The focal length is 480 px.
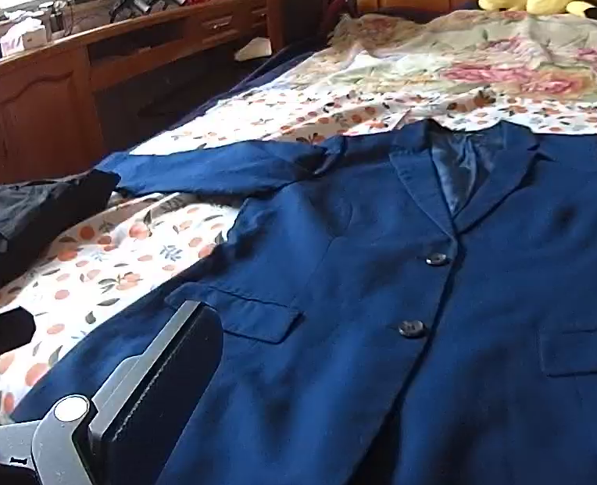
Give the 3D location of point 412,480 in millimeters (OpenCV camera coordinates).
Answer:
(48, 119, 214)

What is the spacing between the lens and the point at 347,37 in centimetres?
155.5

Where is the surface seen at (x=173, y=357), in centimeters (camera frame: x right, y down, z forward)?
(-2.7, 2.4, 9.8)

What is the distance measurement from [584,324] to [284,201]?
35.3cm

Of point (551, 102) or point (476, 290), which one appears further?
point (551, 102)

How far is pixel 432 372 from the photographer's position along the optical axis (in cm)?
29.3

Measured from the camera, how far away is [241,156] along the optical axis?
66.3cm

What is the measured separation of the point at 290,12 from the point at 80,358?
1.358 m

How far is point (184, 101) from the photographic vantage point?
161.7 centimetres

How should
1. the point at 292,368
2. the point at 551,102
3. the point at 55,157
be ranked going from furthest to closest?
the point at 55,157, the point at 551,102, the point at 292,368

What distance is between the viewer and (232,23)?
72.45 inches

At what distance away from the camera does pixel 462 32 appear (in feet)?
4.590

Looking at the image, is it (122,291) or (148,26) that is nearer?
(122,291)

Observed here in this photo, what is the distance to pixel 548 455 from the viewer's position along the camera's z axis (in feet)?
0.709

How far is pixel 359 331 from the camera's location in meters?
0.354

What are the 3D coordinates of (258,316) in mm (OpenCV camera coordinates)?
(-34, 60, 390)

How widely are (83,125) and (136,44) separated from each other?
395 millimetres

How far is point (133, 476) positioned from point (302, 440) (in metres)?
0.184

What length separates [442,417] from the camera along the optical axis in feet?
0.823

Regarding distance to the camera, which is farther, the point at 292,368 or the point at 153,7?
the point at 153,7

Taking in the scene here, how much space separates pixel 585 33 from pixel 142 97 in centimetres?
153.1

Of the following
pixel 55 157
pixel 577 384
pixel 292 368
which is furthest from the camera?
pixel 55 157

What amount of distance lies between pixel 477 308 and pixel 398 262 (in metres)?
0.096
